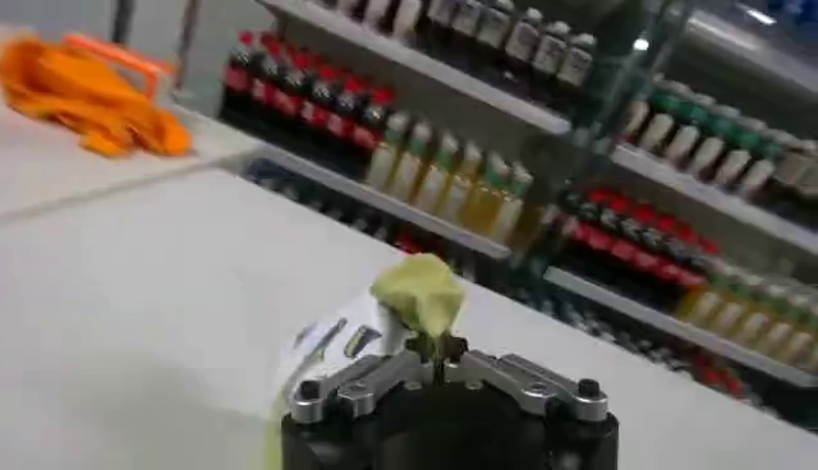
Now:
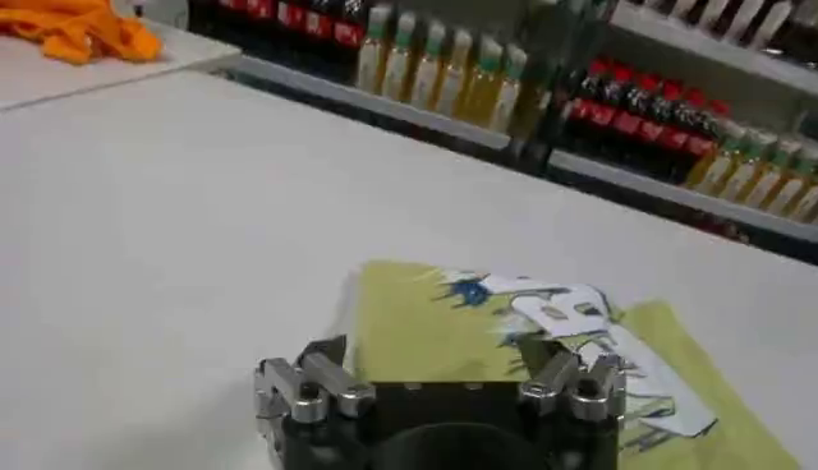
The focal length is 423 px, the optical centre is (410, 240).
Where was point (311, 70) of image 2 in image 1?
[326, 165]
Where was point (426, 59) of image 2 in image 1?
[436, 168]
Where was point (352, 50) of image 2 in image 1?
[367, 152]
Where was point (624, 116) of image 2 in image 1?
[619, 243]
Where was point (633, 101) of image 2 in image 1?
[627, 230]
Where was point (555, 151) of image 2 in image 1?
[551, 267]
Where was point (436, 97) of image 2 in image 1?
[441, 204]
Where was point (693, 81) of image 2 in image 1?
[683, 214]
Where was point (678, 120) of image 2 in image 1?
[669, 253]
